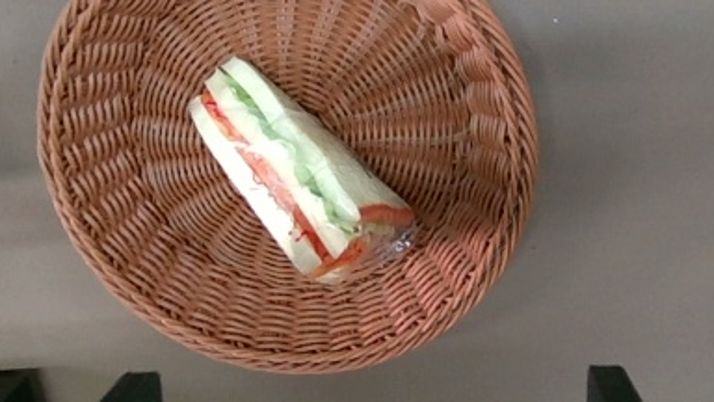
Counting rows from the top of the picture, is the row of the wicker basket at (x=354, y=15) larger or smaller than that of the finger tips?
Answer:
smaller
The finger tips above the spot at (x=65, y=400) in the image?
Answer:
yes
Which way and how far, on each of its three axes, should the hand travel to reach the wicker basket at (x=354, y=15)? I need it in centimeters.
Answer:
left by 2.9 cm, then up by 6.5 cm, then forward by 29.5 cm
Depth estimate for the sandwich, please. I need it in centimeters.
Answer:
about 36.3 cm
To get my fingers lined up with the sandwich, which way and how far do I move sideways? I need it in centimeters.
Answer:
left by 3.2 cm
